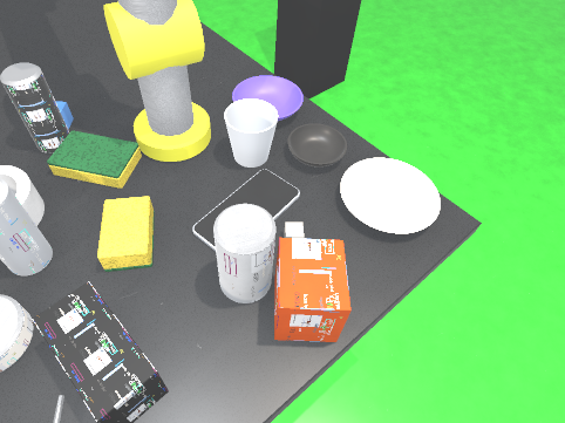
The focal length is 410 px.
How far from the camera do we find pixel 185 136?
0.628m

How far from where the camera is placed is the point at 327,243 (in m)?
0.458

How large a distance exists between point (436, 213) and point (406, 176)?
0.084 metres

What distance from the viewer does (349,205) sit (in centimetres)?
58.3

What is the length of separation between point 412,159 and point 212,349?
1376mm

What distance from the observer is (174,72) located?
0.547 metres

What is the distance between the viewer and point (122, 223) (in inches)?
20.40

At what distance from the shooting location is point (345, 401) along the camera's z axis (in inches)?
42.34

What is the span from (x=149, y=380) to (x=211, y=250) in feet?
0.660

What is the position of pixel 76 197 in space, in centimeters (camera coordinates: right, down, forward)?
(-30.3, -2.1, 58.5)

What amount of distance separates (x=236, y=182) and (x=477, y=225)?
36.2 cm

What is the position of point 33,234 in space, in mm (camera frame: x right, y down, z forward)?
(-297, 28, 472)

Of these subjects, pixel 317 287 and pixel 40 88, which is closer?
pixel 317 287

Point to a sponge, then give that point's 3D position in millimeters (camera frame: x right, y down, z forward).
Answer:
(95, 158), at (-280, -79, 595)

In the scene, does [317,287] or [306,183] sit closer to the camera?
[317,287]

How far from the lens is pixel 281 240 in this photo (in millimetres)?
455

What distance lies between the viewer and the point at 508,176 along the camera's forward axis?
162.5cm
